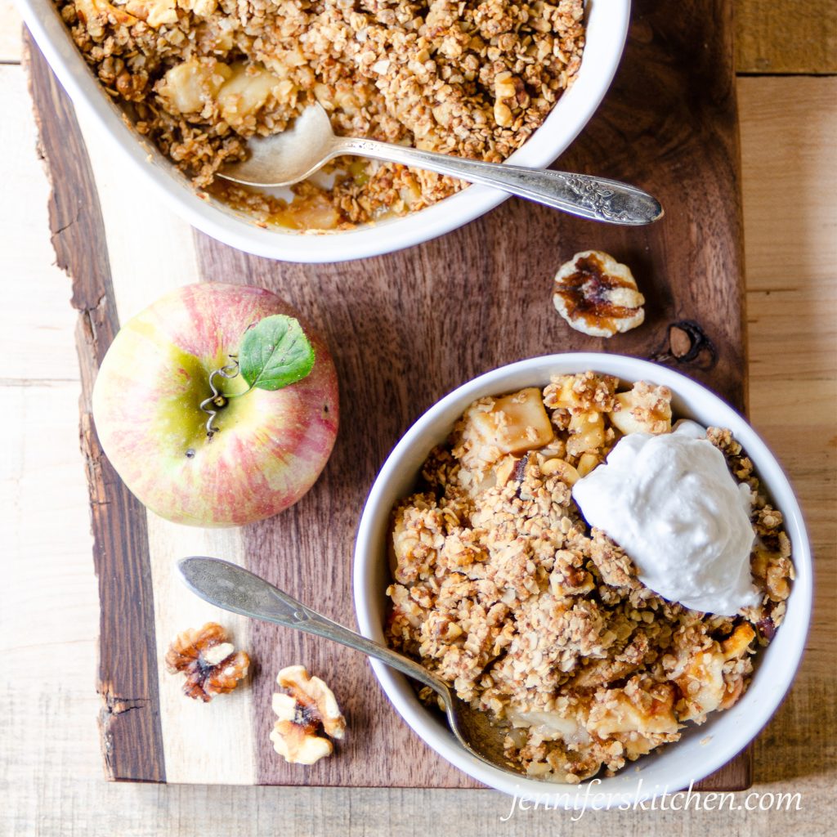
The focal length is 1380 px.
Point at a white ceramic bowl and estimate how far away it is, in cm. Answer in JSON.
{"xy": [696, 739], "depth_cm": 43.2}
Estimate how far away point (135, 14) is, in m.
0.426
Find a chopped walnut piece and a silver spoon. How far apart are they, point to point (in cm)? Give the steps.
Chopped walnut piece: at (305, 718), depth ~ 46.8 cm
Silver spoon: at (516, 181), depth ~ 42.2 cm
Gap in the image plane ~ 18.6 cm
Depth gap = 46.8 - 42.2 = 4.6 cm
Distance = sqrt(gap in the image plane**2 + depth gap**2) = sqrt(18.6**2 + 4.6**2) = 19.2 cm
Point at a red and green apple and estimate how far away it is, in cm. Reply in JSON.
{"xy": [227, 425], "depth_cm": 43.5}
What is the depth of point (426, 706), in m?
0.439
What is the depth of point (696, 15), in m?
0.471
